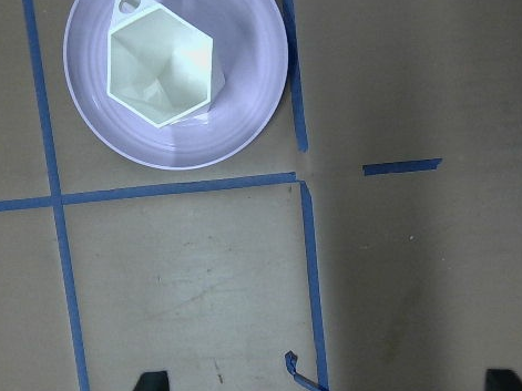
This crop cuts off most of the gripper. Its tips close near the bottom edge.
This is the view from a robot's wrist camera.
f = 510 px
The TCP must translate sideways to align with the cup near 160,69, by 130 mm to the left.
The approach-axis offset between the TCP and the cup near 160,69 is 320 mm.
For the arm to point straight at the cup near 160,69, its up/down shift in the gripper's own frame is 135 mm up.
